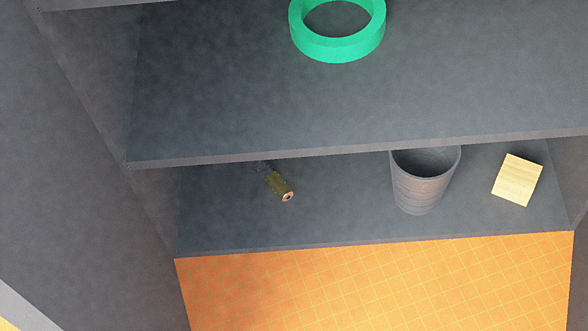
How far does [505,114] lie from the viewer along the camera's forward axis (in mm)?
622

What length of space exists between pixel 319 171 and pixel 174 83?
0.256 meters

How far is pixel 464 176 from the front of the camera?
0.833 m

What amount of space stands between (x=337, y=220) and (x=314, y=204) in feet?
0.122

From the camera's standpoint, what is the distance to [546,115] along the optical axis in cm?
61.7

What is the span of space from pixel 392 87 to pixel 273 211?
25.6cm

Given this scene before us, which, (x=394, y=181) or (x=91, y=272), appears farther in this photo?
(x=394, y=181)

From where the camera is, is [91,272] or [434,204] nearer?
[91,272]

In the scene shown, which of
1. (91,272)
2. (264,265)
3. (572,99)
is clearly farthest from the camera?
(264,265)

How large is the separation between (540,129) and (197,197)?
0.432 meters

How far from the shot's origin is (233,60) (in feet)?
2.242

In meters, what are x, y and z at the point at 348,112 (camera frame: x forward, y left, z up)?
(0.637, -0.053, 0.051)

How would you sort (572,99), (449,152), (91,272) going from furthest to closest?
(449,152) > (572,99) > (91,272)

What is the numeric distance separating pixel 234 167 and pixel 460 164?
0.960 feet

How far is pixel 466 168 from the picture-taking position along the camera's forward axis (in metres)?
0.840

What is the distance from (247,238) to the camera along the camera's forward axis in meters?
0.812

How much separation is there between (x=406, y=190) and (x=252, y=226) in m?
0.198

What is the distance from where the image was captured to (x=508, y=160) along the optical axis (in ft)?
2.603

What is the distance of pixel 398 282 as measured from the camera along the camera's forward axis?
78.3cm

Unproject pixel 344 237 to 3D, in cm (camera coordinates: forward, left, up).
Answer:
(80.3, -6.1, -8.8)

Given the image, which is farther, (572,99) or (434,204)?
(434,204)

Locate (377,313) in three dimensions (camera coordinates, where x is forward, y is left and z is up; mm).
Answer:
(765, -97, -172)

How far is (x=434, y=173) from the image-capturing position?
812mm
